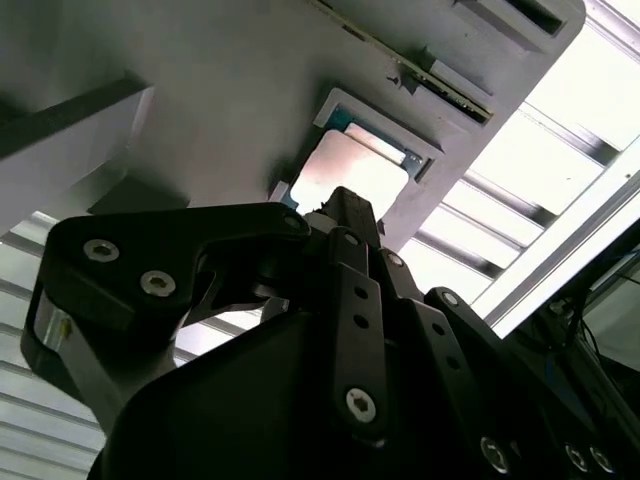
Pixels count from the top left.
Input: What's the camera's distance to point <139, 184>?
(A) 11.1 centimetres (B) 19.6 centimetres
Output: (B) 19.6 centimetres
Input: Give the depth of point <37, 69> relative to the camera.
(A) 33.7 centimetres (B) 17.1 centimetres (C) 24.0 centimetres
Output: (B) 17.1 centimetres
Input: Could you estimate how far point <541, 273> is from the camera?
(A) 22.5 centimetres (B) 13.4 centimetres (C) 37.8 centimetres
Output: (A) 22.5 centimetres
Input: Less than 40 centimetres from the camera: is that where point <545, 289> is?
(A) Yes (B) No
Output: (A) Yes
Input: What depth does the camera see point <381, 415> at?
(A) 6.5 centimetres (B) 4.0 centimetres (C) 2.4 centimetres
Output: (A) 6.5 centimetres
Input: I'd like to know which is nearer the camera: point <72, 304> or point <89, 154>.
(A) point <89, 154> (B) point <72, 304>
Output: (B) point <72, 304>
